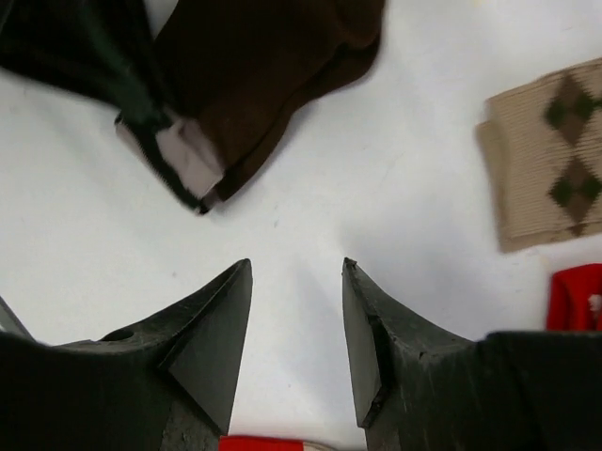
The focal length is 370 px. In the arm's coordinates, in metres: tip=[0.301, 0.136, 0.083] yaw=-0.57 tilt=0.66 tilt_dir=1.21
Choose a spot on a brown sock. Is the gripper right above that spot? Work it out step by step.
Brown sock: pixel (540, 140)
Going straight down, the gripper lands at: (320, 226)
Offset right in the picture ≈ 0.109 m
Offset up in the picture ≈ 0.051 m
Picture right, in the arm's axes = (cos(yaw), sin(yaw)) = (cos(-0.57), sin(-0.57)) = (0.842, -0.540)
Picture up, in the arm's axes = (-sin(yaw), cos(yaw)) = (0.540, 0.842)
Move = offset right · picture right + offset up · picture up = 0.109 · (0.842, -0.540) + 0.051 · (0.540, 0.842) = (0.119, -0.016) m
New position = tip + move = (0.301, 0.136) + (0.119, -0.016) = (0.420, 0.120) m
Length of the move = √(0.119² + (-0.016)²) = 0.120 m
Lined up (within 0.02 m)? 0.120 ≥ 0.02, so no
